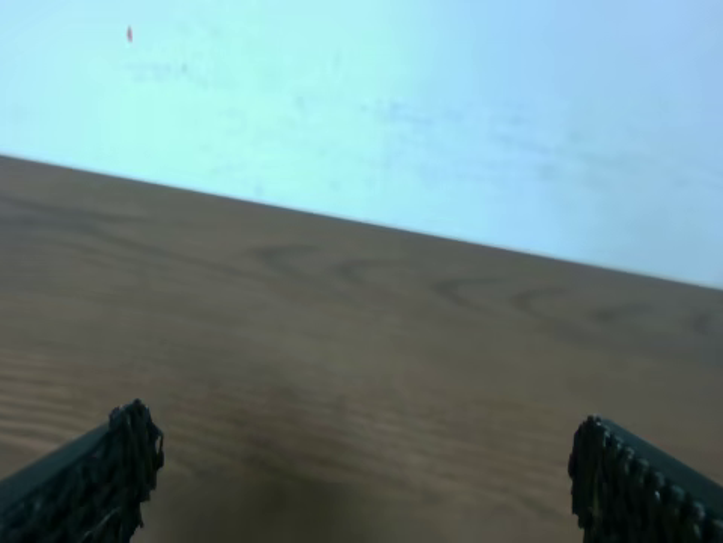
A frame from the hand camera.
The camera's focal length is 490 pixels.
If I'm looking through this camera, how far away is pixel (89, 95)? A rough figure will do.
The camera's distance to pixel (89, 95) comes out to 52 centimetres.
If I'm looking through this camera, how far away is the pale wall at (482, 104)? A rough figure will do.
The camera's distance to the pale wall at (482, 104) comes out to 53 centimetres.
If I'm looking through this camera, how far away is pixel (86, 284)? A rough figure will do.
The camera's distance to pixel (86, 284) comes out to 44 centimetres.
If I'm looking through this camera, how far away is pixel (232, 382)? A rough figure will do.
The camera's distance to pixel (232, 382) comes out to 40 centimetres.
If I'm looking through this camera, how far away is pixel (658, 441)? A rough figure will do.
The camera's distance to pixel (658, 441) comes out to 44 centimetres.
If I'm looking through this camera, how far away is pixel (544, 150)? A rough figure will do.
The camera's distance to pixel (544, 150) comes out to 56 centimetres.
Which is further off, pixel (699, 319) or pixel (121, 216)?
When pixel (699, 319) and pixel (121, 216) are compared by camera distance, the farther is pixel (699, 319).
